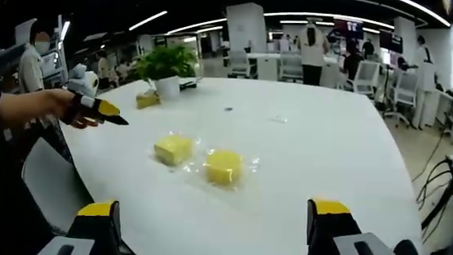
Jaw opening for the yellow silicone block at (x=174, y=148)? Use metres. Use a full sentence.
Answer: The real width of the yellow silicone block at (x=174, y=148) is roughly 0.103 metres.
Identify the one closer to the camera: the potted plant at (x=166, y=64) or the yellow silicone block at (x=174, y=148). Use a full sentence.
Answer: Of the yellow silicone block at (x=174, y=148) and the potted plant at (x=166, y=64), the one nearer the lens is the yellow silicone block.
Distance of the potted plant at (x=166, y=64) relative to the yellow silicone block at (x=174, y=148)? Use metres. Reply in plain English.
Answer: Straight-line distance, the yellow silicone block at (x=174, y=148) to the potted plant at (x=166, y=64): 0.615 metres.
